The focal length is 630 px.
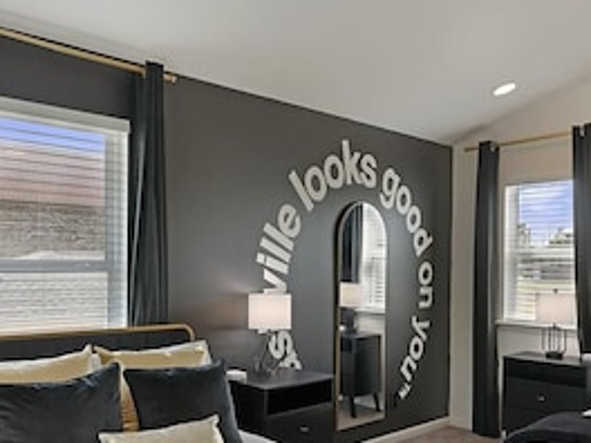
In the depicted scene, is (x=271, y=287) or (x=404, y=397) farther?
(x=404, y=397)

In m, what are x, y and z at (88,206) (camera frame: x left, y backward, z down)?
(1.08, -3.20, -0.07)

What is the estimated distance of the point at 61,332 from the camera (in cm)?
289

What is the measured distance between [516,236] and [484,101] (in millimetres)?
1161

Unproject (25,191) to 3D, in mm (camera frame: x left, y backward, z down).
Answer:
(1305, -2963, -141)

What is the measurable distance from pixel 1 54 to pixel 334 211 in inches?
94.5

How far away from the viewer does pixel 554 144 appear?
5099mm

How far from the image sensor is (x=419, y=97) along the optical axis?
14.9 feet

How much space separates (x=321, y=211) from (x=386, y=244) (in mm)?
744

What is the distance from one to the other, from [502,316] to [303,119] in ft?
7.94

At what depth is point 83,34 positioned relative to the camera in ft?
10.1

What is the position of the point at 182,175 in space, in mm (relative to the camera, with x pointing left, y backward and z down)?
(655, -3585, -253)

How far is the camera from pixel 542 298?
4.71 meters

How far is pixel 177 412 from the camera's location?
2.33m

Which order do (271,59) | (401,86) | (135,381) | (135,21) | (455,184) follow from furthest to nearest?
1. (455,184)
2. (401,86)
3. (271,59)
4. (135,21)
5. (135,381)

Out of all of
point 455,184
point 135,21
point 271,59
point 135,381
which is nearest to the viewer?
point 135,381

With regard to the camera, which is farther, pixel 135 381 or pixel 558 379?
pixel 558 379

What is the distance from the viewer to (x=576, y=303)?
4718mm

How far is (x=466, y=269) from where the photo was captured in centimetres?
557

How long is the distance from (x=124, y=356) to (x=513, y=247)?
368 cm

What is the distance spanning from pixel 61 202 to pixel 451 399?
388cm

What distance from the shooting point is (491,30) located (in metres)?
3.85

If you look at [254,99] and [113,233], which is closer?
[113,233]
